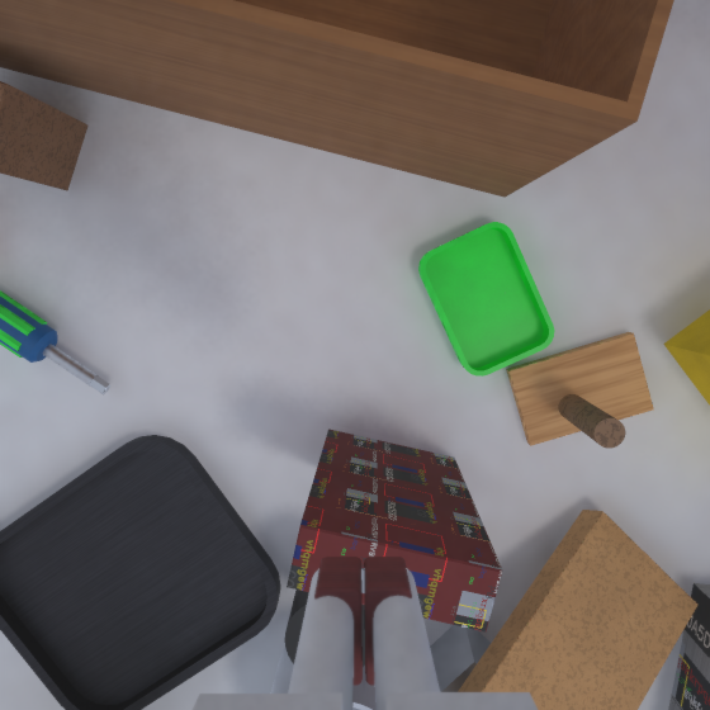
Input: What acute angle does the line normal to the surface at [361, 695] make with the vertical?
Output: roughly 90 deg
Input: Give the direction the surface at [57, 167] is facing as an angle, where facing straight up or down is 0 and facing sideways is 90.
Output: roughly 90 deg
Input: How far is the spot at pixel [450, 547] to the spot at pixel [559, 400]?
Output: roughly 16 cm
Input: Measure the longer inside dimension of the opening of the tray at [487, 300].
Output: roughly 8 cm
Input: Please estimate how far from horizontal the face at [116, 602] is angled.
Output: roughly 0 deg
